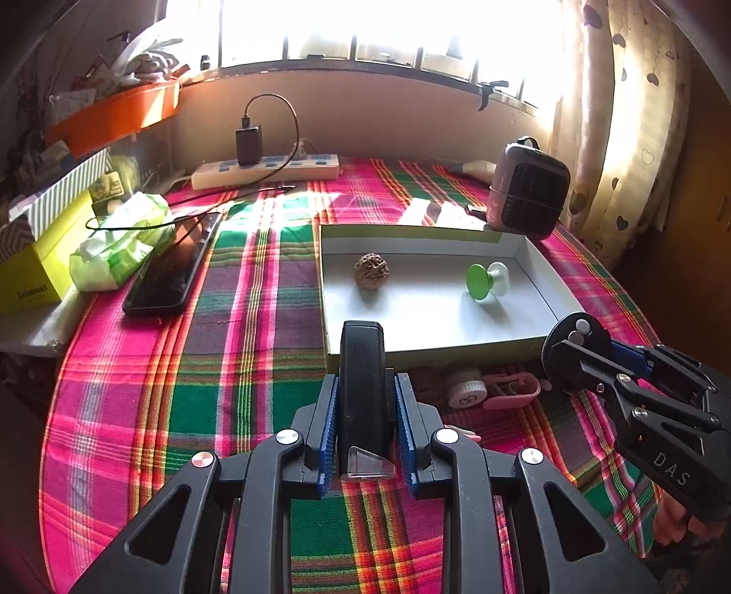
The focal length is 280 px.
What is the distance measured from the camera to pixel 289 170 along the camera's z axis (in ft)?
1.305

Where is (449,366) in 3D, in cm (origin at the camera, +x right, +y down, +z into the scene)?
(5.6, 3.7, 17.8)

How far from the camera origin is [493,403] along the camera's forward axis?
17.0 centimetres

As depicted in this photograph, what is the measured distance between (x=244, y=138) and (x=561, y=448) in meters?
0.551

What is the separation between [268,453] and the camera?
0.227 feet

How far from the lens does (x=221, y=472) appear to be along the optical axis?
6.4cm

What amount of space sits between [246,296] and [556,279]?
30.6 cm

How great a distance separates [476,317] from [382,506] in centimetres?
17.3

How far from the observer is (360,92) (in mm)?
450

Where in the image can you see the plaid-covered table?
(255, 320)

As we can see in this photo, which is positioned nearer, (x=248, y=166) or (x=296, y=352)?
(x=296, y=352)

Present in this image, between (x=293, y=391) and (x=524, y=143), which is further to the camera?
(x=524, y=143)

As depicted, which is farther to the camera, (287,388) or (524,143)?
(524,143)

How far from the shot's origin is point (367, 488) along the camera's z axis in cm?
13.7

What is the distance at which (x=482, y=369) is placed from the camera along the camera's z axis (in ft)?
0.640

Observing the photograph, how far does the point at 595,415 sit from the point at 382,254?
0.263 m

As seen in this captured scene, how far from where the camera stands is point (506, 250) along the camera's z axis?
30.2 centimetres

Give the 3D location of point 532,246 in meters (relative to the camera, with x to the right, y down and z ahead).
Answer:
(0.193, -0.074, 0.279)
